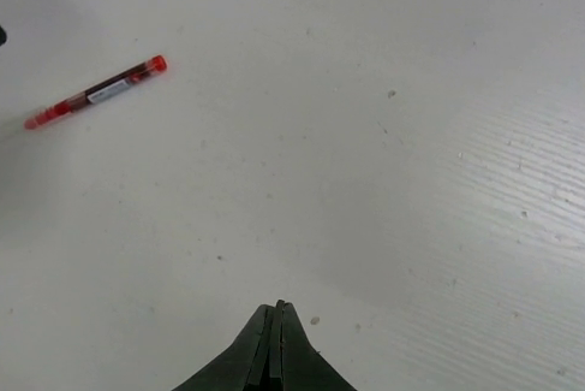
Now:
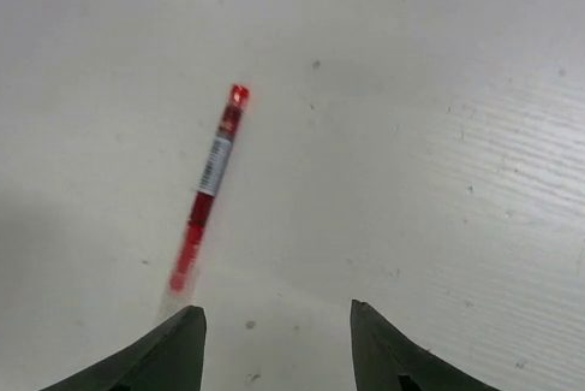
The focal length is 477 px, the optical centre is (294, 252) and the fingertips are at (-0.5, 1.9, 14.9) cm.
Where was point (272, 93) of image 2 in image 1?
[350, 115]
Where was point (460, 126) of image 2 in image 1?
[519, 158]
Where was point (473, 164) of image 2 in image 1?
[529, 192]
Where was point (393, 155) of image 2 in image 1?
[456, 179]
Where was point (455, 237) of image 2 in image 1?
[509, 255]
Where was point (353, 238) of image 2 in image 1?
[415, 249]
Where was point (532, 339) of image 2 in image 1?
[573, 351]
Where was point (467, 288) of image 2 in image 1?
[517, 301]
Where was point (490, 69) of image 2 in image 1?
[547, 110]
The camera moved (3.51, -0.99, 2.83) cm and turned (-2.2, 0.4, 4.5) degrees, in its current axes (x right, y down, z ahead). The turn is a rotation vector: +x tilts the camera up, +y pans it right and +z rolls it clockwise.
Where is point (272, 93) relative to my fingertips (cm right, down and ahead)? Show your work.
Same point in image 1: (350, 115)
Lens distortion: small
Without the rotation = (350, 115) rotated by (2.2, -0.4, -4.5) degrees = (336, 91)
Shift in x = 336 - 272 = 64 px
Pixels from centre = 336 - 294 = 42 px
Depth = (focal length * move right - pixels from centre * move ahead) / shift = (477 * 3.51 - 42 * 2.83) / 64 = (1674.27 - 118.86) / 64 = 1555.41 / 64 = 24.3 cm
Right of the camera = (x - centre x) * depth / focal length = (272 - 294) * 24.3 / 477 = -1.1 cm
Down from the camera = (y - centre y) * depth / focal length = (93 - 252) * 24.3 / 477 = -8.1 cm
From the fingertips = (right, down, depth) - fingertips = (-1.1, -8.1, 24.3) - (-0.5, 1.9, 14.9) = (-0.6, -10.0, 9.4) cm
Would the fingertips close on that exact spot? no
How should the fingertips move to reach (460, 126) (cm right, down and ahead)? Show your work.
Same point in image 1: (519, 158)
Lens distortion: small
Without the rotation = (519, 158) rotated by (2.2, -0.4, -4.5) degrees = (508, 122)
Shift in x = 508 - 460 = 48 px
Pixels from centre = 508 - 294 = 214 px
Depth = (focal length * move right - pixels from centre * move ahead) / shift = (477 * 3.51 - 214 * 2.83) / 48 = (1674.27 - 605.62) / 48 = 1068.65 / 48 = 22.3 cm
Right of the camera = (x - centre x) * depth / focal length = (460 - 294) * 22.3 / 477 = 7.8 cm
Down from the camera = (y - centre y) * depth / focal length = (126 - 252) * 22.3 / 477 = -5.9 cm
From the fingertips = (right, down, depth) - fingertips = (7.8, -5.9, 22.3) - (-0.5, 1.9, 14.9) = (8.3, -7.8, 7.4) cm
Would the fingertips close on that exact spot? no
